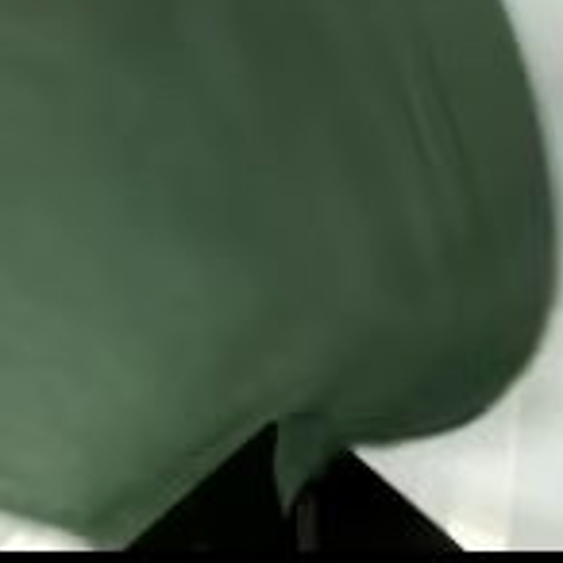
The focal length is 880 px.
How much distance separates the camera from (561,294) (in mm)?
167

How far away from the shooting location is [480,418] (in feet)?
0.64

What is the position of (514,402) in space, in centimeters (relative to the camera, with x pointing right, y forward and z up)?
(4.9, 18.8, -2.6)

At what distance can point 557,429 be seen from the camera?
18.5cm

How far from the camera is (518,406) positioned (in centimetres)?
18.8

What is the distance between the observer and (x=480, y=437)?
0.652 feet

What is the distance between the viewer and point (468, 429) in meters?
0.20

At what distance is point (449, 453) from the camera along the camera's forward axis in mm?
207

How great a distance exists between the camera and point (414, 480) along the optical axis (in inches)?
8.59

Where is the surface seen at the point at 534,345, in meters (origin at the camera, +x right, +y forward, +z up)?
(0.051, 0.177, -0.013)

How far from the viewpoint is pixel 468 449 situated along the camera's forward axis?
0.20 m
